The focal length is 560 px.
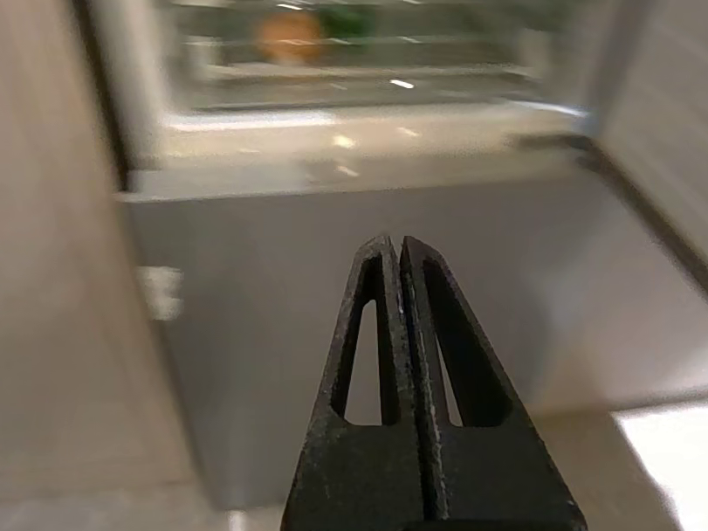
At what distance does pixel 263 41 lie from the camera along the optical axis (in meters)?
0.641

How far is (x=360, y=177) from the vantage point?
0.694 m

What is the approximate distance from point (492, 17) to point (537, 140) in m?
0.173

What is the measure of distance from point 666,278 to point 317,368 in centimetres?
67.5

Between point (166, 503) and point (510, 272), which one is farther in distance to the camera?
point (166, 503)

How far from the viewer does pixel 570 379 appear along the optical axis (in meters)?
1.251

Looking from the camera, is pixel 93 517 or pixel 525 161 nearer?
pixel 525 161

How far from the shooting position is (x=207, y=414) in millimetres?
925

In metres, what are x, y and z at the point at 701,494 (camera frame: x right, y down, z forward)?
(0.787, 0.519, 1.262)

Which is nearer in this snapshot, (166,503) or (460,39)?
(460,39)

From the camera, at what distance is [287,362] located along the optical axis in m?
0.874

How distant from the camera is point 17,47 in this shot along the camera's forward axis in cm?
58.7

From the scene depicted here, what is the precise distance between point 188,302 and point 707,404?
137.4 cm

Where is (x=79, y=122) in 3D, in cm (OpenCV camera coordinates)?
(-32.1, -16.7, 65.4)

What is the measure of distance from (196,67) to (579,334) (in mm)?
871

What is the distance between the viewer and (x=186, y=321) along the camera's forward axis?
77.7 cm

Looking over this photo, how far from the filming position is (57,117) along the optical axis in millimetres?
645
